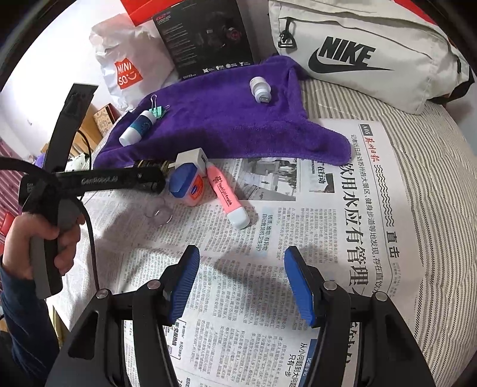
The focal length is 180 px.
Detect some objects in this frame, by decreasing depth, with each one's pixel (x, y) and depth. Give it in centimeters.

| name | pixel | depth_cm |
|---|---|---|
| green binder clip | [159, 112] | 30.3 |
| purple towel | [218, 113] | 25.8 |
| clear plastic round container | [157, 210] | 19.3 |
| white small box | [197, 156] | 18.2 |
| blue vaseline jar | [186, 184] | 16.0 |
| pink flashlight earpick | [237, 215] | 15.2 |
| newspaper | [241, 324] | 11.4 |

